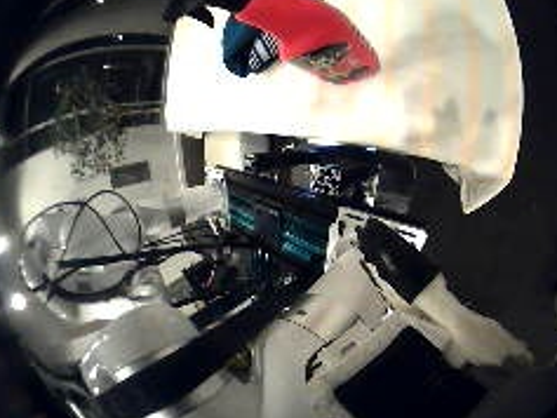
Input: Where along the depth axis is the spot at (377, 36), counting from the camera?
Options: 4.8 centimeters | 7.5 centimeters | 18.2 centimeters | 11.6 centimeters
Output: 18.2 centimeters
Input: For this image, determine the depth of the spot at (254, 104).
Options: 24.1 centimeters | 13.4 centimeters | 43.2 centimeters
Output: 43.2 centimeters
Input: Is the spot at (283, 351) or is the spot at (323, 48) the farther one from the camera?
Options: the spot at (323, 48) | the spot at (283, 351)
Output: the spot at (323, 48)
Input: Let me know the depth of the spot at (254, 238).
Options: 150.5 centimeters | 49.0 centimeters | 85.9 centimeters
Output: 49.0 centimeters
Input: Estimate how far from the lens the spot at (262, 217) is.
Options: 24.2 centimeters | 43.6 centimeters
Output: 43.6 centimeters
Input: What's the depth to the spot at (269, 165)?
Options: 34.8 centimeters | 16.4 centimeters | 50.7 centimeters | 23.9 centimeters
Output: 50.7 centimeters
